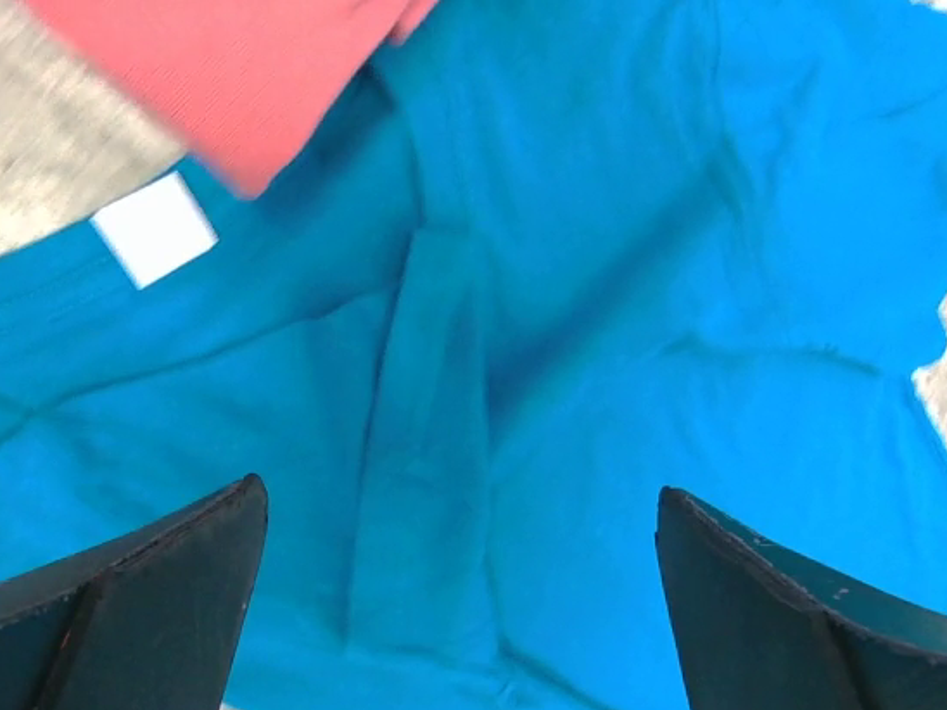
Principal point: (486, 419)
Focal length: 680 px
- Please determine the vector pointing from the gripper's fingertips to the white neck label, with components in mm along the camera axes (x right, y down, z forward).
= (-97, -76, 59)
